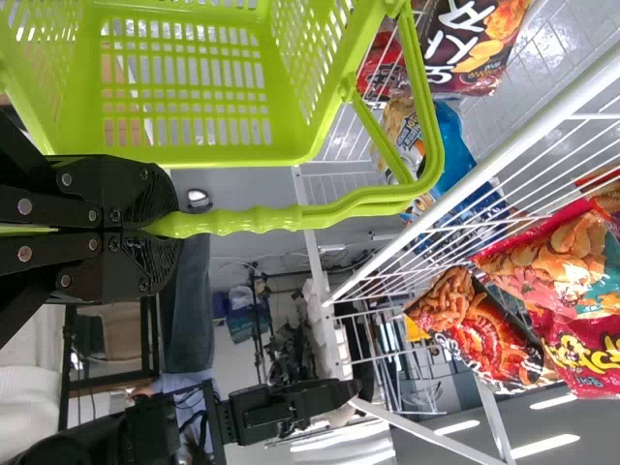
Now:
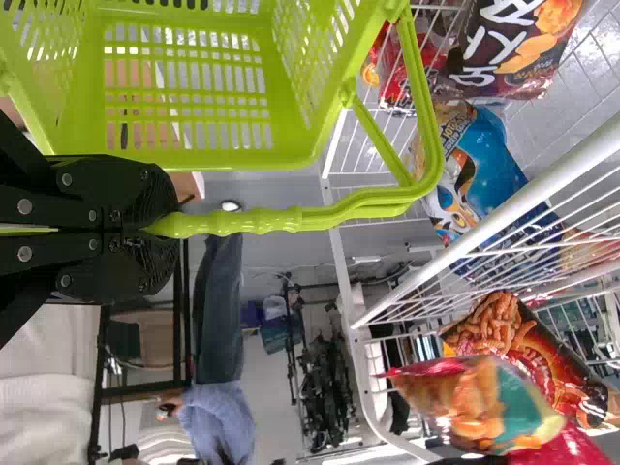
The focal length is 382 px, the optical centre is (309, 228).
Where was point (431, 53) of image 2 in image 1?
[396, 51]
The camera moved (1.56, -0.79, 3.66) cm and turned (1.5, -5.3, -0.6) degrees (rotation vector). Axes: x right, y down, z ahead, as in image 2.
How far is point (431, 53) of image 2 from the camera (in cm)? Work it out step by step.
Match in image 1: (396, 51)
Lens distortion: small
With the camera's turn undone = (396, 51) rotated by (-1.5, 5.3, 0.6) degrees = (435, 60)
Parallax in y = 60 - 53 = 7 px, too small to triangulate
Depth: about 44.0 cm
